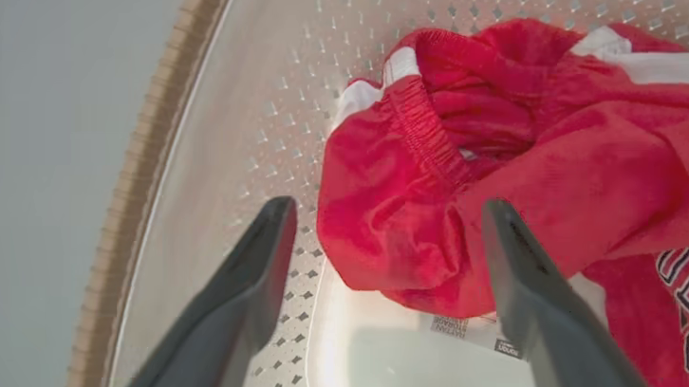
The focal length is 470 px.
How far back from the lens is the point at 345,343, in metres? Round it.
0.28
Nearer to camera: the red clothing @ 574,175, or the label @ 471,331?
red clothing
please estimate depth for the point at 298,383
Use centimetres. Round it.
24
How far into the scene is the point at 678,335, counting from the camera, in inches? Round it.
7
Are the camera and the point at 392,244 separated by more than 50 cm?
no
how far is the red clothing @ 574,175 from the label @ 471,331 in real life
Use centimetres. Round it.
13
